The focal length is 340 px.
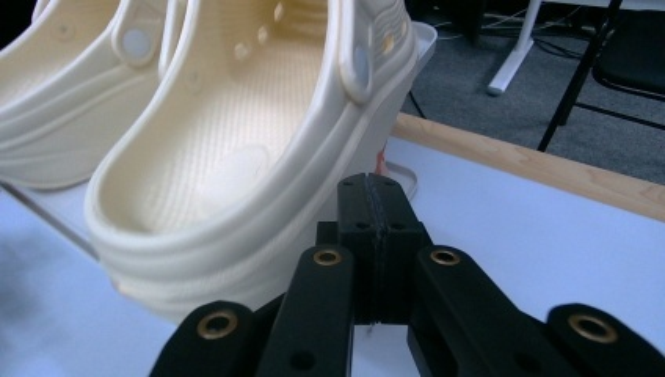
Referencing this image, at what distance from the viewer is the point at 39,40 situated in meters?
0.215

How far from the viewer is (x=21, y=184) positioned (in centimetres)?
19.3

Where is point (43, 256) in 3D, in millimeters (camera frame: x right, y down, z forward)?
(-317, 75, 371)

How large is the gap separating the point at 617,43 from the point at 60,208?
1.165 metres

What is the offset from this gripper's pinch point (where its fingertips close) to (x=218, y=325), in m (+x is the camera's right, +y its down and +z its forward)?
(-0.029, 0.018, -0.053)

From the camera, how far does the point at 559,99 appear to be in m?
1.391

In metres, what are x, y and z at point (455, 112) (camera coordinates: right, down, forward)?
(0.511, -0.313, 1.408)

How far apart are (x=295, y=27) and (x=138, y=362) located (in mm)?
299

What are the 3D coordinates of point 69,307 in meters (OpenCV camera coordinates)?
(-0.254, 0.115, 0.328)

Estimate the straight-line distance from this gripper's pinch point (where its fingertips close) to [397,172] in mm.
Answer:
286

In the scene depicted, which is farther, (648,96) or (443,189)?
(648,96)

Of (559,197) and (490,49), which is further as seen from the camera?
(490,49)

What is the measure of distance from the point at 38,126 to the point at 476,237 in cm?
33.8

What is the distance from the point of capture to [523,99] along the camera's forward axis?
1.414m

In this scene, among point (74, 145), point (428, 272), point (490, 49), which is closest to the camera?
point (428, 272)

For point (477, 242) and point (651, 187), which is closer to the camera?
point (477, 242)

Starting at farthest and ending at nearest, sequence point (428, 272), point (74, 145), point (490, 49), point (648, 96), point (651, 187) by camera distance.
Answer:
point (490, 49), point (648, 96), point (651, 187), point (74, 145), point (428, 272)

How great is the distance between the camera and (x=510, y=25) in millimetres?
1735

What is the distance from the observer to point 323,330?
52mm

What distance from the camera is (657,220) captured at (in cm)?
33.8

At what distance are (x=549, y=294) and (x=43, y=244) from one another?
1.711 ft

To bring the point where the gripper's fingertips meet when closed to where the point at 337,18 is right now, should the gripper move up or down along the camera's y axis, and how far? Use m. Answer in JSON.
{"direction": "up", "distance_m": 0.076}

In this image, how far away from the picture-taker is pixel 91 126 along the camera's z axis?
0.190 meters

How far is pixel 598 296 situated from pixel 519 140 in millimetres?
1122

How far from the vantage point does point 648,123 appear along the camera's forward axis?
3.428 feet

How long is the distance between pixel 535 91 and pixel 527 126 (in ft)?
0.803

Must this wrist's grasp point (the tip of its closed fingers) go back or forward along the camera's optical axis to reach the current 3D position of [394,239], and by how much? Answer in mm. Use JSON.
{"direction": "back", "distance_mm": 36}
